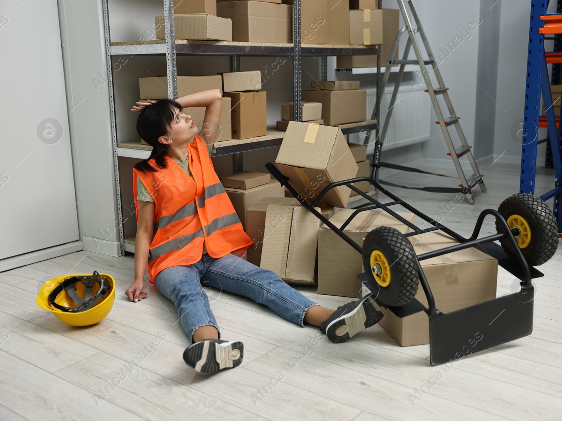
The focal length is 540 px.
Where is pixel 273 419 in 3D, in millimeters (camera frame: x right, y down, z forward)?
(-18, 542, 1393)

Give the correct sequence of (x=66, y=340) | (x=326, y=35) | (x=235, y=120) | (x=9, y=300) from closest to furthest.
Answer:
(x=66, y=340), (x=9, y=300), (x=235, y=120), (x=326, y=35)

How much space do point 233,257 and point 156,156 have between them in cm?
52

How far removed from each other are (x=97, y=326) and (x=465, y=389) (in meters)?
1.28

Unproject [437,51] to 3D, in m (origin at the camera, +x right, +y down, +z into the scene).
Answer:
(1.47, -1.50, 5.05)

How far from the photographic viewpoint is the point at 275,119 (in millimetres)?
3800

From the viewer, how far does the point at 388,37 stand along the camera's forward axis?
166 inches

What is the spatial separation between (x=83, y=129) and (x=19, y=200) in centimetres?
47

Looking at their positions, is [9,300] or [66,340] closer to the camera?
[66,340]

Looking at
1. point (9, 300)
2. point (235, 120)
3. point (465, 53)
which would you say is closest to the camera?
point (9, 300)

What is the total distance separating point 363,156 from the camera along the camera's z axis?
12.5 feet

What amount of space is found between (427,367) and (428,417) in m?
0.27

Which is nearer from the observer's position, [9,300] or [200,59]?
[9,300]

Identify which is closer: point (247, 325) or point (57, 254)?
point (247, 325)

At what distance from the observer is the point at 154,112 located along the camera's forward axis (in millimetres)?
2143

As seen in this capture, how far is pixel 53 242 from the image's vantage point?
281cm

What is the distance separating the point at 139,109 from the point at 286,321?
3.46 ft

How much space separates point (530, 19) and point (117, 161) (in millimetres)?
2089

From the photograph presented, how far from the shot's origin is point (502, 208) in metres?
1.90

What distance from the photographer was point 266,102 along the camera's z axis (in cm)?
327

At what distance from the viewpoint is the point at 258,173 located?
117 inches

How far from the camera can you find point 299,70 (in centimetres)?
316

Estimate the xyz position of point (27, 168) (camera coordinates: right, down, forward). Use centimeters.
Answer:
(-123, -21, 264)
